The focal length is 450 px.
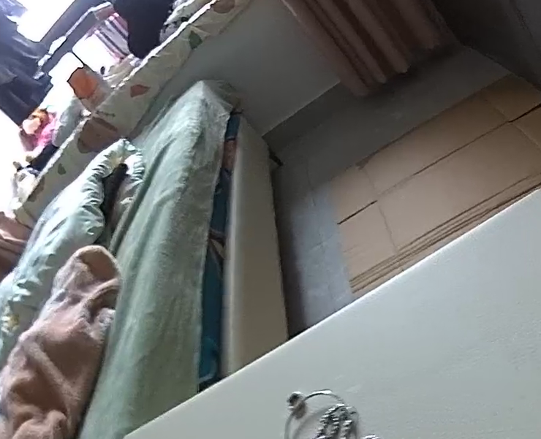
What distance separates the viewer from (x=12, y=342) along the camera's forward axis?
0.893 meters

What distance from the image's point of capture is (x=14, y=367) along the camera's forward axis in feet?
1.871

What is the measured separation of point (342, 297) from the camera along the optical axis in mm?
994

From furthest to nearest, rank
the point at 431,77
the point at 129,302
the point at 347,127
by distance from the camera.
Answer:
the point at 347,127, the point at 431,77, the point at 129,302

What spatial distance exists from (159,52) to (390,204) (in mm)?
1044

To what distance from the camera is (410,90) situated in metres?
1.464

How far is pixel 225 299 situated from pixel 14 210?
5.326 ft

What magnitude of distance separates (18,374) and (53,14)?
244.4 cm

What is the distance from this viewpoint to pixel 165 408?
1.592 feet

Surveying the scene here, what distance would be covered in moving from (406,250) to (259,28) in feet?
3.379

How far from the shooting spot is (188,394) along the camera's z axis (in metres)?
0.533

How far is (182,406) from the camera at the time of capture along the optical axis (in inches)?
14.51

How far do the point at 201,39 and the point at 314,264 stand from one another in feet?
3.156

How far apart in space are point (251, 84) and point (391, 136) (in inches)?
23.98

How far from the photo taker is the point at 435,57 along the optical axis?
1.528m

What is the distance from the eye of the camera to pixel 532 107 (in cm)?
100.0

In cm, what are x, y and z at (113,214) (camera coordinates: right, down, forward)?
(-33.8, -2.5, 94.3)

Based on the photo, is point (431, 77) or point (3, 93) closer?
point (431, 77)

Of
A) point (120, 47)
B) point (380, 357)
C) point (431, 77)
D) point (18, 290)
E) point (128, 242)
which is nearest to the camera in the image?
point (380, 357)

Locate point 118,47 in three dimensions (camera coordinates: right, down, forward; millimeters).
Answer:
(-824, -972, 2240)

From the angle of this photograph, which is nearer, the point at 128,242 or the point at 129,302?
the point at 129,302

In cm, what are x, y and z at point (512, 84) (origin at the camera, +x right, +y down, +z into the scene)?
(65.6, -42.8, 112.1)

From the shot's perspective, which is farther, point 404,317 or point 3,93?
point 3,93
